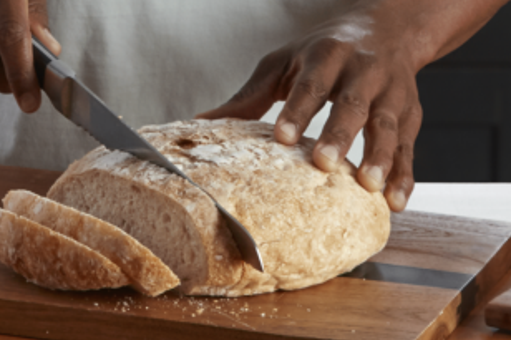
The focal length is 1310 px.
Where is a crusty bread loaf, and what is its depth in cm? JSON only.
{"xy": [248, 189], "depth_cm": 81.2}
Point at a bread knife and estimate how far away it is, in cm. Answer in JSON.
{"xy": [118, 133], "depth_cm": 84.9}
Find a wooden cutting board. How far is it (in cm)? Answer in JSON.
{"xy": [176, 325], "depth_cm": 76.4}
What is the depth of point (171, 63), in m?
1.12
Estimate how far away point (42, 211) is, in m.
0.82
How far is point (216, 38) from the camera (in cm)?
111.7
